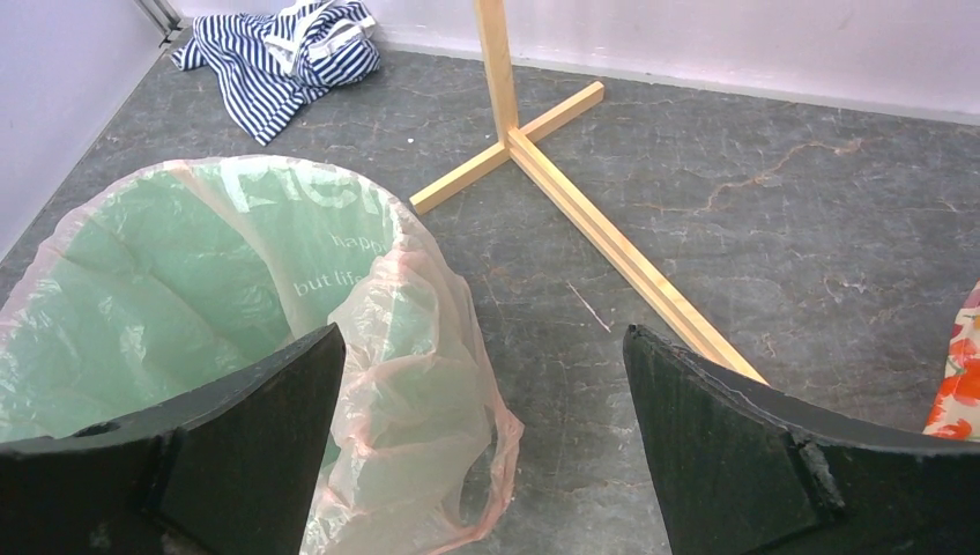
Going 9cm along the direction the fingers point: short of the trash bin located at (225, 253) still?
Yes.
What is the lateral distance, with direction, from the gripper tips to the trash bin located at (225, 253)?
18.0cm left.
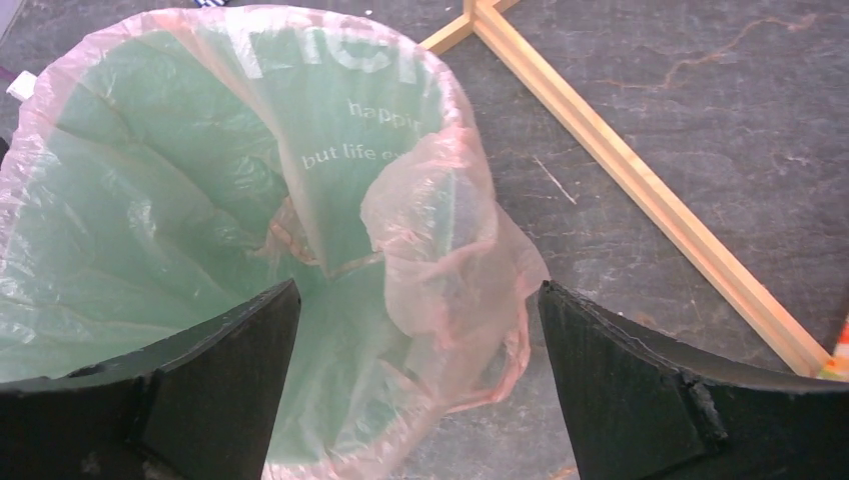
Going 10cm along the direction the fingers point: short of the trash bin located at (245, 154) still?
Yes.
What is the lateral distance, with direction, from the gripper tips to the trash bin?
12.3cm left.
